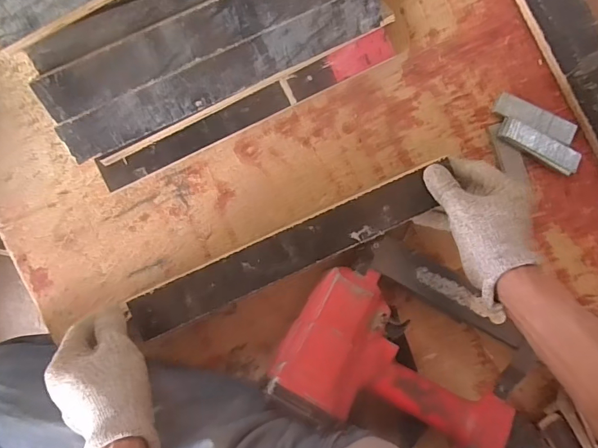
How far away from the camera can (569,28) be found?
19.91 inches

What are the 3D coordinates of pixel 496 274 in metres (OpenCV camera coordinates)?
(0.169, 0.042, 0.381)

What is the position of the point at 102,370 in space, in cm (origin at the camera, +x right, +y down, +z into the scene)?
(-16.8, 12.4, 36.5)

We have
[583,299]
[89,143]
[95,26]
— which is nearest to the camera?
[95,26]

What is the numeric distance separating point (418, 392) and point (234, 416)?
19.3 cm

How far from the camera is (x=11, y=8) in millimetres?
372

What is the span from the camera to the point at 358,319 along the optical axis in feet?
1.49

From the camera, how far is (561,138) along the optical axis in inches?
20.76

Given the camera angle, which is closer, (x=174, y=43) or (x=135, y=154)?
(x=174, y=43)

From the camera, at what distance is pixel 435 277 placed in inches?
19.34

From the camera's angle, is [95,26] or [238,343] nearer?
[95,26]

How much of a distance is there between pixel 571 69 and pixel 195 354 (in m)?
0.56

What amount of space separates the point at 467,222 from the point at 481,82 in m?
0.22

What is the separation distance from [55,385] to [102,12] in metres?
0.34

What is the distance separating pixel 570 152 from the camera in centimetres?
52.8

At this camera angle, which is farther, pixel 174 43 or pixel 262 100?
pixel 262 100

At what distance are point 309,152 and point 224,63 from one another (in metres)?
0.14

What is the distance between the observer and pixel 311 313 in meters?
0.46

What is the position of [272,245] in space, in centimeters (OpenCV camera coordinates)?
(-2.9, 2.3, 45.5)

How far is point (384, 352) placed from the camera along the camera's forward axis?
47.0 cm

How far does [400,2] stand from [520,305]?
1.200ft

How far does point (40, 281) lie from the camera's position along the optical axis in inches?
19.35

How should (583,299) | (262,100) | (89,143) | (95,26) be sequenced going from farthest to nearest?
(583,299) > (262,100) > (89,143) > (95,26)
